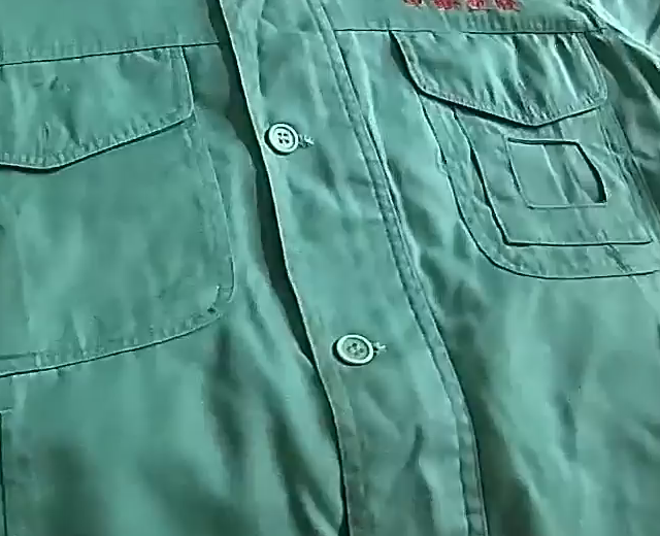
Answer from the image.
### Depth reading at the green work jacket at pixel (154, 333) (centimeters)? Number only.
24.1

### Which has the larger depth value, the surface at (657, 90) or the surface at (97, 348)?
surface at (657, 90)

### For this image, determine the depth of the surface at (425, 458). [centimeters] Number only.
23.6

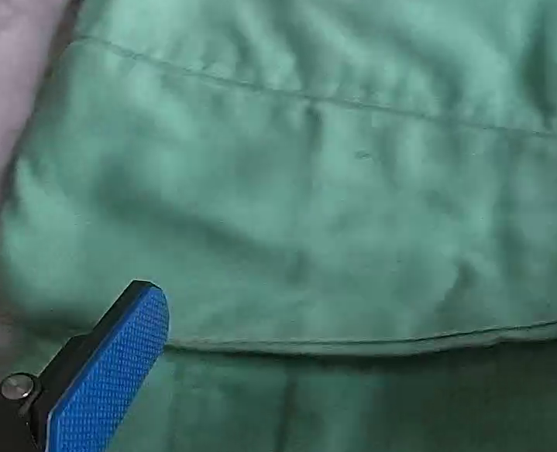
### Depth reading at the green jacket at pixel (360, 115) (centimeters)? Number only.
15.7

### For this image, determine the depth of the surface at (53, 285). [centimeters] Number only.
14.1

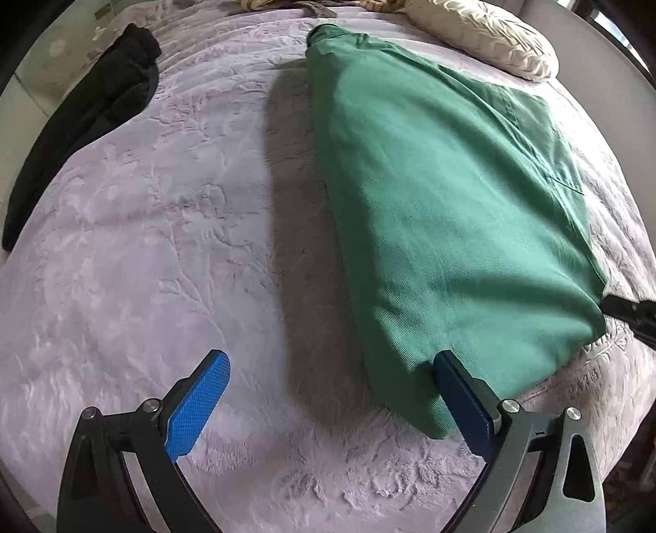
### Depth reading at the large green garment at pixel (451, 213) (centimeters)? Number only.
12.2

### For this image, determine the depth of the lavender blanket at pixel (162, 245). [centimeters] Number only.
17.3

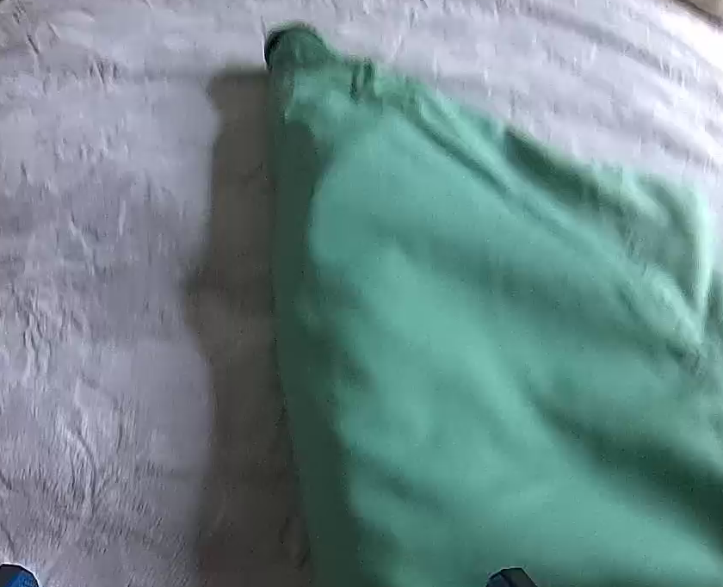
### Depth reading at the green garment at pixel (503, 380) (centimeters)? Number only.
20.5

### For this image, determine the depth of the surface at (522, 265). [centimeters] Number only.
23.1

